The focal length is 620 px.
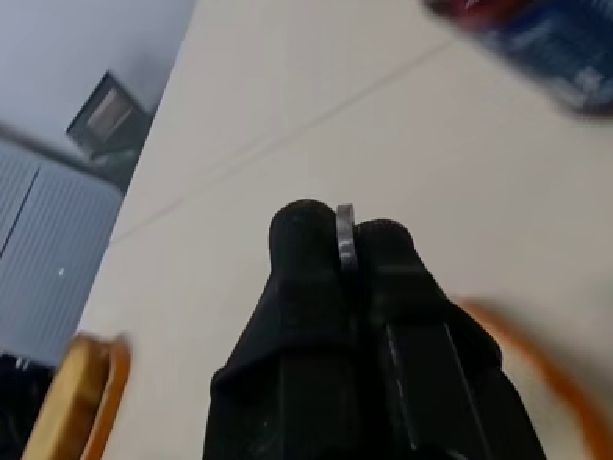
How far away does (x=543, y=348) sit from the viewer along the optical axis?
164 millimetres

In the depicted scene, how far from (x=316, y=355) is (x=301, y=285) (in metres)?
0.013

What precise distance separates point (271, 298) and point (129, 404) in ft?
1.250

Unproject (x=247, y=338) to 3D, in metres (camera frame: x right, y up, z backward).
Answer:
(-0.007, -0.013, -0.072)

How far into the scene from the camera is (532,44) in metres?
0.146

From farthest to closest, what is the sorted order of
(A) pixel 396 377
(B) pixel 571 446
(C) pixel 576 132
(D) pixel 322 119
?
(D) pixel 322 119 > (C) pixel 576 132 > (B) pixel 571 446 > (A) pixel 396 377

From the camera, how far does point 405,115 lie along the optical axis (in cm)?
26.8

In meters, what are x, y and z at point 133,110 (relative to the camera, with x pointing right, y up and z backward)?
(-0.286, 0.198, -1.001)

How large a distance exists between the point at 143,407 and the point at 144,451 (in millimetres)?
35

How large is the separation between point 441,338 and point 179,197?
1.537 ft

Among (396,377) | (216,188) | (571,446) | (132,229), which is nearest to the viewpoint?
(396,377)

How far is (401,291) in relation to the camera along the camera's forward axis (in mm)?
76

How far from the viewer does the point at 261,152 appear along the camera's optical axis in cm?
39.6

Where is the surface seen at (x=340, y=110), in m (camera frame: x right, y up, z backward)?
(0.017, 0.063, -0.324)

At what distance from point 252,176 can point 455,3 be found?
0.263m

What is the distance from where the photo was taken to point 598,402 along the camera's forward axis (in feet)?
0.476

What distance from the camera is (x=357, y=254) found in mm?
87

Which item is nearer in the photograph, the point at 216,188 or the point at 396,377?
the point at 396,377

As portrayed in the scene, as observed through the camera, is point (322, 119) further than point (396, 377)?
Yes

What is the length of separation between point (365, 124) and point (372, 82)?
26mm

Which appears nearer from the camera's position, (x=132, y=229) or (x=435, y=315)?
(x=435, y=315)

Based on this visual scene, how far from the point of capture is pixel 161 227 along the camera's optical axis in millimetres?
533

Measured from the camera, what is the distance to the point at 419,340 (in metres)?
0.069
